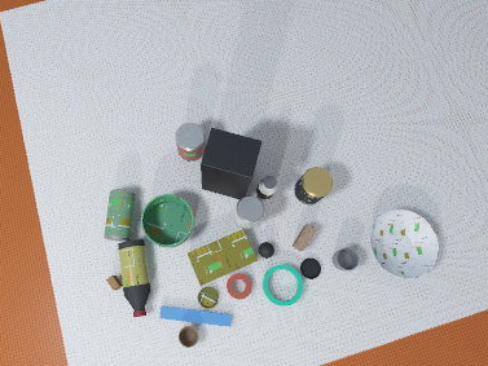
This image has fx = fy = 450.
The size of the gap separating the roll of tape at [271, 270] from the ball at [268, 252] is 2 cm.
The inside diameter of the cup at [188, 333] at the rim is 4 cm.
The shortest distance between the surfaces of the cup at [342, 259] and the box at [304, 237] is 7 cm.
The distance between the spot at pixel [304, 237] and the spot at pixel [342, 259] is 12 cm.
